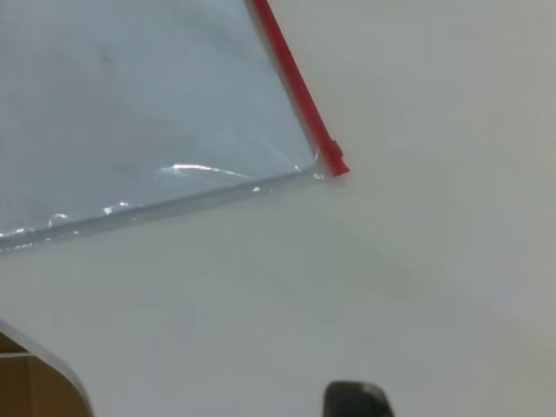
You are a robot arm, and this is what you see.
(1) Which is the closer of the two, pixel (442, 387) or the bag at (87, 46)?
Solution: Pixel (442, 387).
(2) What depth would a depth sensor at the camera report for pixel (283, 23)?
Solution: Roughly 62.6 cm.
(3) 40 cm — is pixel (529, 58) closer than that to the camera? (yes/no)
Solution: No.
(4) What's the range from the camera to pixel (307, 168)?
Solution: Roughly 56.8 cm.
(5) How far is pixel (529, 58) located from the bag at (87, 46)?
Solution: Roughly 29.3 cm.
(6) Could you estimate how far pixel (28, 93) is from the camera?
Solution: Roughly 56.8 cm.
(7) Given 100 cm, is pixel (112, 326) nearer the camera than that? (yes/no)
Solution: Yes.
